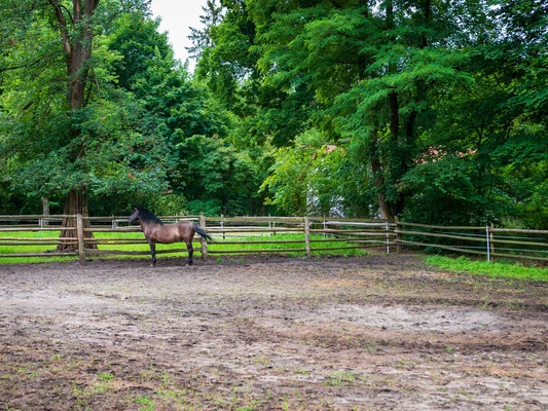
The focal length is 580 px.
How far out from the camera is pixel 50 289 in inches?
390

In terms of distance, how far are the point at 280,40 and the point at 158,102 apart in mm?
16332

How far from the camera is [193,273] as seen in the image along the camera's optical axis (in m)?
12.5

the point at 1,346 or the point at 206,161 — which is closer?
the point at 1,346

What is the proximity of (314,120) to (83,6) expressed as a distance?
7.74 metres

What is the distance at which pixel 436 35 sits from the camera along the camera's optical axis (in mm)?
16012

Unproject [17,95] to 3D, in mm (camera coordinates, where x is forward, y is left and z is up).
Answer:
(16515, 7296, 3150)

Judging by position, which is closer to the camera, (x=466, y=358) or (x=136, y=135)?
(x=466, y=358)

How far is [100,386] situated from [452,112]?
14752mm

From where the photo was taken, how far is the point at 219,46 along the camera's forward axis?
67.1 feet

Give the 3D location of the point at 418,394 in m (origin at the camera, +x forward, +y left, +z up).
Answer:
(4.52, -1.13, -1.47)

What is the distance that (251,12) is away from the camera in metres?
19.1

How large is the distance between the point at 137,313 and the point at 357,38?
1151 cm

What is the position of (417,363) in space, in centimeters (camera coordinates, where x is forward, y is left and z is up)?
(542, -134, -147)

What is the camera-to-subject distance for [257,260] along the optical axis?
1515 cm

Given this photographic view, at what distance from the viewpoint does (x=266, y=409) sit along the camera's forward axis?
4156mm

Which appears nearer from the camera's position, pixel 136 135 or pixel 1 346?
pixel 1 346

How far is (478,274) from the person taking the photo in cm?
1236

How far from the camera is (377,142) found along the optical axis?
57.6 ft

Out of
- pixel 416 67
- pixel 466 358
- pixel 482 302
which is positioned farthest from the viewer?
pixel 416 67

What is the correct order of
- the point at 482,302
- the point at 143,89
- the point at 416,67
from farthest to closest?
the point at 143,89 > the point at 416,67 > the point at 482,302

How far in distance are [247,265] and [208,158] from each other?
67.2 feet

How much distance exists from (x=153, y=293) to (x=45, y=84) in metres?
9.43
